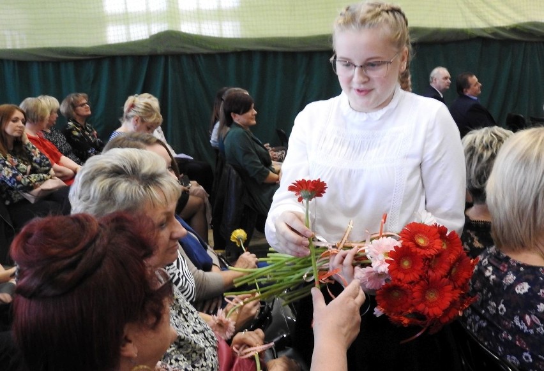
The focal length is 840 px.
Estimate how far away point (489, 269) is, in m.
2.228
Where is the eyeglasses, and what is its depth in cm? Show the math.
Location: (366, 67)
Edge pixels: (332, 67), (387, 67)
Size in the image = 387 - 332 = 55 px
Physical size ≈ 14.9 cm
Distance from the camera = focal length × physical size / size in the image = 840 × 14.9 / 55 = 227.6 cm
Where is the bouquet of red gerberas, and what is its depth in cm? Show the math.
Location: (380, 269)
Edge pixels: (241, 242), (468, 280)
Size in the image = √((468 - 241)² + (280 - 242)²) = 230 px
Physical size ≈ 56.5 cm
Distance from the camera = focal length × physical size / size in the image = 840 × 56.5 / 230 = 206.3 cm
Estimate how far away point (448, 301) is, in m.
2.005
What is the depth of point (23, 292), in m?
1.680
